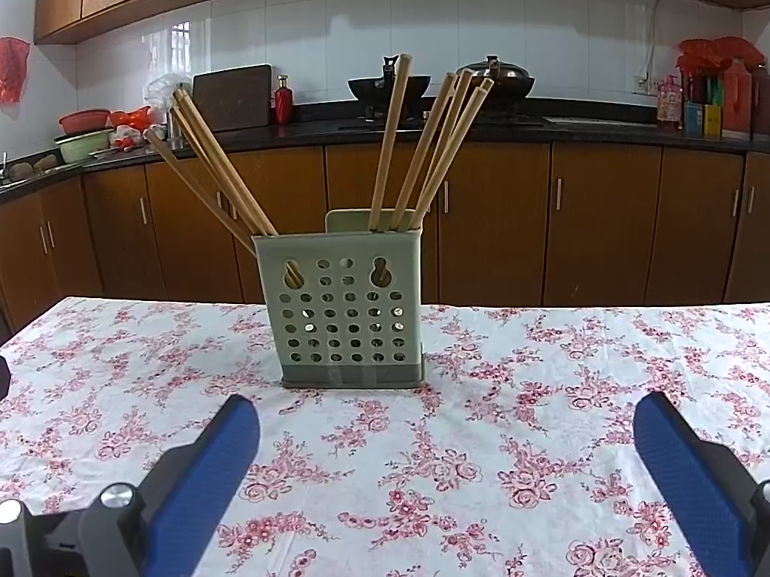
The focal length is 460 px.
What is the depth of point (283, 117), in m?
1.864
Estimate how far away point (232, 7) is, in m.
1.743
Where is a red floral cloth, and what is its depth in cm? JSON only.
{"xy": [455, 564], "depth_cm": 22.4}
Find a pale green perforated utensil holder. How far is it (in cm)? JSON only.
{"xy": [348, 330], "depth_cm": 36.7}
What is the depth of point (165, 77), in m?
1.791
